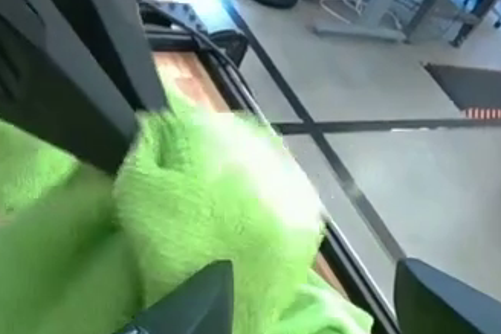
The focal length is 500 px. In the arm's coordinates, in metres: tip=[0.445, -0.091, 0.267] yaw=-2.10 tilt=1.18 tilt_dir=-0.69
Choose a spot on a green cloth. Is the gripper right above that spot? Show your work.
Green cloth: pixel (12, 302)
Spot straight below the gripper: below the image
Error right in the image ≈ -0.070 m
Error up in the image ≈ 0.019 m
Image right, in the arm's axes = (cos(yaw), sin(yaw)) = (cos(-2.10), sin(-2.10)) = (-0.505, -0.863)
Image up, in the arm's axes = (-sin(yaw), cos(yaw)) = (0.863, -0.505)
Move = error right * image right + error up * image up = -0.070 * (-0.505, -0.863) + 0.019 * (0.863, -0.505) = (0.052, 0.051) m
New position = tip + move = (0.445, -0.091) + (0.052, 0.051) = (0.497, -0.040) m
Distance to move = sqrt(0.052^2 + 0.051^2) = 0.073 m
Lined up (within 0.02 m)? 0.073 >= 0.02, so no
